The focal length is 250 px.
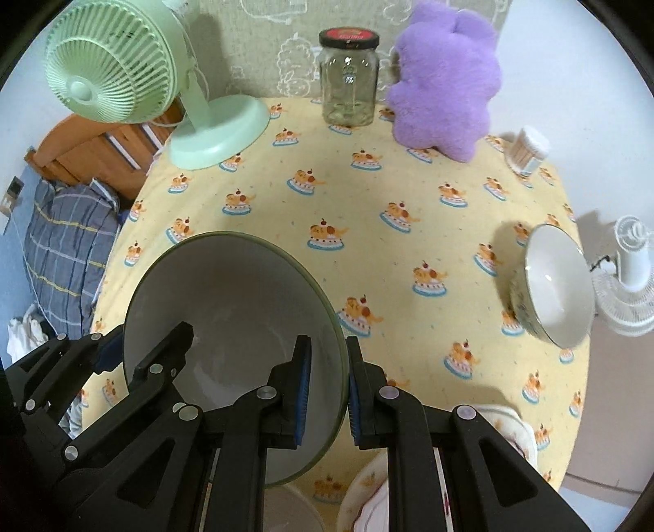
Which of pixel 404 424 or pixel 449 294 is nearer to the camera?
pixel 404 424

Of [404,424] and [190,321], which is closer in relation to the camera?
[404,424]

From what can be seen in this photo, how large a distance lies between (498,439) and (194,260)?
0.154 meters

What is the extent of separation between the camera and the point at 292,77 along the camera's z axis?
0.311 m

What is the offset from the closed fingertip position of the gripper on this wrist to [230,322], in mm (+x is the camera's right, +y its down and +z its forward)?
(-60, -10, 19)

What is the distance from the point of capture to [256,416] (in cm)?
6.6

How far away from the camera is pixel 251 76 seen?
0.310 m

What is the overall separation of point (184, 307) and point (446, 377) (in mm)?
230

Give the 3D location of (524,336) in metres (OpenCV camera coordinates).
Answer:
(0.228, 0.064, 0.216)

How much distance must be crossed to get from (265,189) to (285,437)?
0.900ft

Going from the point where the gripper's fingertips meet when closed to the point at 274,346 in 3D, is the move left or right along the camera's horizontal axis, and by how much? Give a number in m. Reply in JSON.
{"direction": "left", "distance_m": 0.032}

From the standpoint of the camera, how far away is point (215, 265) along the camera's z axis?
0.129 metres

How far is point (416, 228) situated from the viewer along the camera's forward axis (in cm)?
25.8

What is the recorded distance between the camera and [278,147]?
302 millimetres

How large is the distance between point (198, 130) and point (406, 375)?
0.423 meters

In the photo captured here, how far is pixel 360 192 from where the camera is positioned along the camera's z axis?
274 millimetres

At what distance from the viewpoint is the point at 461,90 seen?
193mm

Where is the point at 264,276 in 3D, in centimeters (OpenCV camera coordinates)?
(-3.1, -0.2, 12.7)

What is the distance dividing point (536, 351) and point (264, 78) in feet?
1.835

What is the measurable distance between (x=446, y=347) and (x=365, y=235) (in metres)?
0.141

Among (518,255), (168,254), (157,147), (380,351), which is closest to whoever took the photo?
(168,254)

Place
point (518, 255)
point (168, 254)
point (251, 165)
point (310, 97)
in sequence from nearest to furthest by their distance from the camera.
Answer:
1. point (168, 254)
2. point (518, 255)
3. point (251, 165)
4. point (310, 97)

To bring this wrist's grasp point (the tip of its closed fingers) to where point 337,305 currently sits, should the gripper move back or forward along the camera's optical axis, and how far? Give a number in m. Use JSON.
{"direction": "forward", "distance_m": 0.110}

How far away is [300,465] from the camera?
3.36 inches

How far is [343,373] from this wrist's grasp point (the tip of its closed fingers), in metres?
0.037

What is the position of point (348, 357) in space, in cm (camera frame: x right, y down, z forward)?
(0.9, 3.0, 9.6)

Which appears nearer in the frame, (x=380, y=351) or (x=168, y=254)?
(x=168, y=254)
